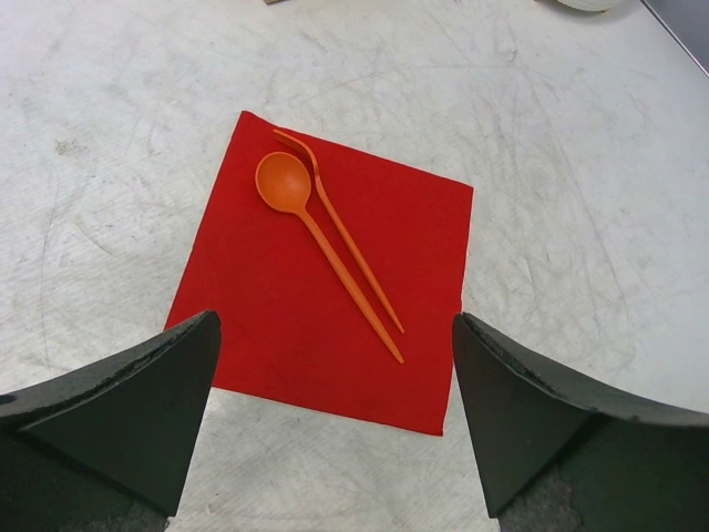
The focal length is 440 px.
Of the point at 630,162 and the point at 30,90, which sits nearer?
the point at 30,90

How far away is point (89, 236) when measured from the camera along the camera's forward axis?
287 millimetres

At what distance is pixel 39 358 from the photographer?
0.851 feet

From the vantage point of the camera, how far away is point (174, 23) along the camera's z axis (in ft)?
1.15

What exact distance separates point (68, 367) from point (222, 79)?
23.8cm

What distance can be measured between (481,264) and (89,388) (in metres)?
0.31

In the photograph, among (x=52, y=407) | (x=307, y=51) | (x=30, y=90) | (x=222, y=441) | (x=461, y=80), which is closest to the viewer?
(x=52, y=407)

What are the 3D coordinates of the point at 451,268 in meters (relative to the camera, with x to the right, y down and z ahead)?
(0.077, -0.002, 0.339)

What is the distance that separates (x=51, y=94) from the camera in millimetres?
310

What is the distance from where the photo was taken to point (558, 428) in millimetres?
75

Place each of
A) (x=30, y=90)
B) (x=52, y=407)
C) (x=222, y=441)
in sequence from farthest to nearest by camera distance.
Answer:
(x=30, y=90)
(x=222, y=441)
(x=52, y=407)

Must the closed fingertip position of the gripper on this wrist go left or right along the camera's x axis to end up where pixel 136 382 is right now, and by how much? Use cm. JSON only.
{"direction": "left", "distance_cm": 4.1}

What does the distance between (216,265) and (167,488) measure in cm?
20.5

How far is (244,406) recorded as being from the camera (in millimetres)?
277

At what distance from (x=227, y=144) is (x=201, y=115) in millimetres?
31

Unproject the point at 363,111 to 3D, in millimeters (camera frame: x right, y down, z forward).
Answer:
(10, -135, 368)

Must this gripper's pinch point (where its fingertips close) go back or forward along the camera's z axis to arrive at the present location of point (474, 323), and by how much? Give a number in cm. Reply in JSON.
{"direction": "back", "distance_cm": 1.9}

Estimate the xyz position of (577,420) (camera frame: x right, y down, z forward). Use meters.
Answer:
(0.036, 0.024, 0.068)

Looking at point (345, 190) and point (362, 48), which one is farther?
point (362, 48)

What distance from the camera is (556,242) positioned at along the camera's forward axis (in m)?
0.37

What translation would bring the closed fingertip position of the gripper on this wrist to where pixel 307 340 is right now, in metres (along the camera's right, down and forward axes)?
(-0.025, 0.030, 0.148)

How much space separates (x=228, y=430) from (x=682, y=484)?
0.26m

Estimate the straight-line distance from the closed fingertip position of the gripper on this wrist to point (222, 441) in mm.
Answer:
166

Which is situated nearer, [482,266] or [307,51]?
[482,266]

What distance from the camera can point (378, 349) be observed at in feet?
1.01

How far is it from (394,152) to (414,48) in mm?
118

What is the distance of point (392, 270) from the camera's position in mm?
327
